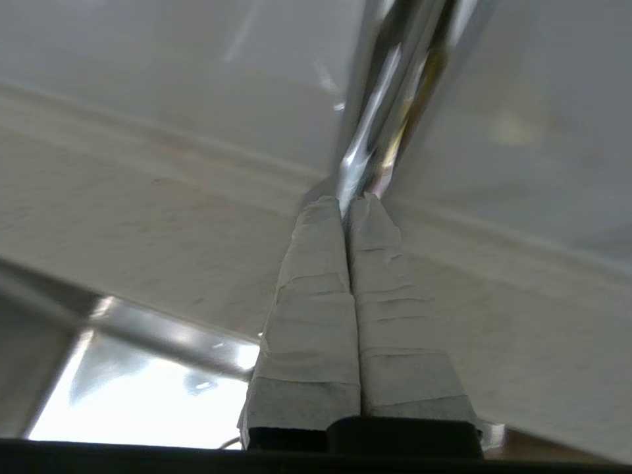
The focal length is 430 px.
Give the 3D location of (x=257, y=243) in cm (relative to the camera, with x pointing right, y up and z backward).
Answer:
(-4.1, -0.4, -29.6)

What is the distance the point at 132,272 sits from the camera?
0.928ft

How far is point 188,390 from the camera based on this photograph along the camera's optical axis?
18.51 inches

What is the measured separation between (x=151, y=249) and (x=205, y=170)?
0.220 feet

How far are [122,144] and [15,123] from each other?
8.5cm

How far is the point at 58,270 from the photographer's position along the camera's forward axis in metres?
0.276

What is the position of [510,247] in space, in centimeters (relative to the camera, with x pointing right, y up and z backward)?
(12.6, -0.7, -27.9)

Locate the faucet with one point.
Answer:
[384, 99]

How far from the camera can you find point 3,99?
0.286m

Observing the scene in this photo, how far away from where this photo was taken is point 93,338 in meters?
0.458

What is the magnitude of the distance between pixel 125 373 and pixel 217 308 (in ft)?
0.828

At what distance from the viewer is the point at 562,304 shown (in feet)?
0.953

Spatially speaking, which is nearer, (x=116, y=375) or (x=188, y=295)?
(x=188, y=295)

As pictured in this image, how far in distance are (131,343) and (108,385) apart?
1.98 inches

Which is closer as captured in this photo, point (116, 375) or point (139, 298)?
point (139, 298)

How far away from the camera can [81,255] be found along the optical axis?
0.926 ft

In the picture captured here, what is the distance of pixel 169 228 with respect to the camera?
0.298m
